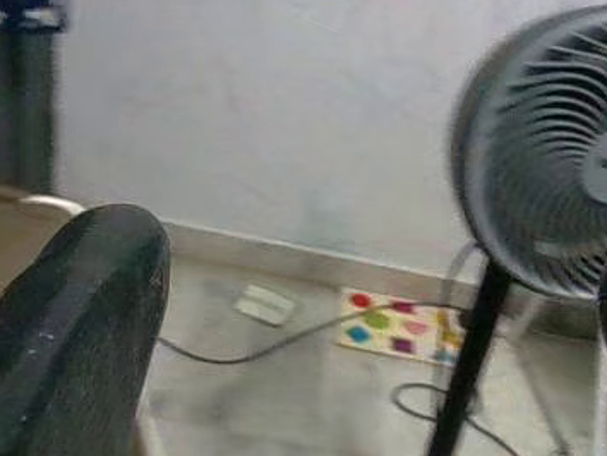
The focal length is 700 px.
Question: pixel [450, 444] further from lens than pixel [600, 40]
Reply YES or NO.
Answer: YES

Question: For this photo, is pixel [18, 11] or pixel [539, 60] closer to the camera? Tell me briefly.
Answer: It's pixel [539, 60].

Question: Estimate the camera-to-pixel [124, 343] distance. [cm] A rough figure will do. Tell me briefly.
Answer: The camera is 8 cm from pixel [124, 343].

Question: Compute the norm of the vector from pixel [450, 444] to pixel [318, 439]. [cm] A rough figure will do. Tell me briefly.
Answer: About 31 cm apart.

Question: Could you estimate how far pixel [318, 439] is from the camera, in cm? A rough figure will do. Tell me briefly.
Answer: Estimated at 108 cm.

